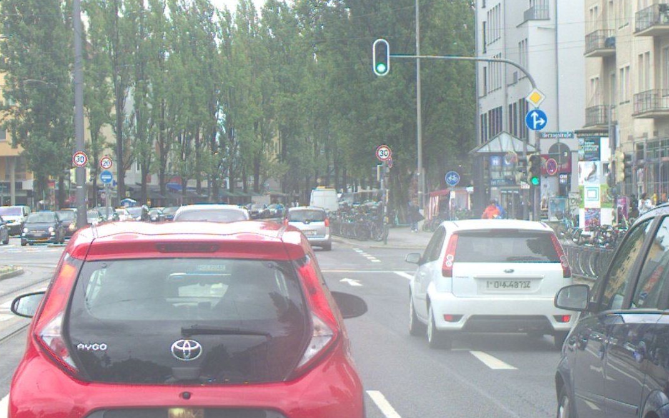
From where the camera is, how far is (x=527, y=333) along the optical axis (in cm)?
2385

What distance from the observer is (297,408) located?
9.04 metres

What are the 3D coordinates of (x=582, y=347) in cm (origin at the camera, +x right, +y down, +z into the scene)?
(270, 150, 2347)

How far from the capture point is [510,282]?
2302 cm

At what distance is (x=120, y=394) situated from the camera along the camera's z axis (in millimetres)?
8986

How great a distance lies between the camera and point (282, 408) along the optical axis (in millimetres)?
9030

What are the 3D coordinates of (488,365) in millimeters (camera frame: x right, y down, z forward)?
(1523, 1550, 21309)

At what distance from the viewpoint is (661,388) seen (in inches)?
358

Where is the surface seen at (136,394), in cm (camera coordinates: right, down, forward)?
(-83, 78, 898)

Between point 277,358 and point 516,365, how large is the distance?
12.4 m

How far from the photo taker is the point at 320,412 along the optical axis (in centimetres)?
902

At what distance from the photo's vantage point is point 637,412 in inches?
398

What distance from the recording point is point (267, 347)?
9.11 metres
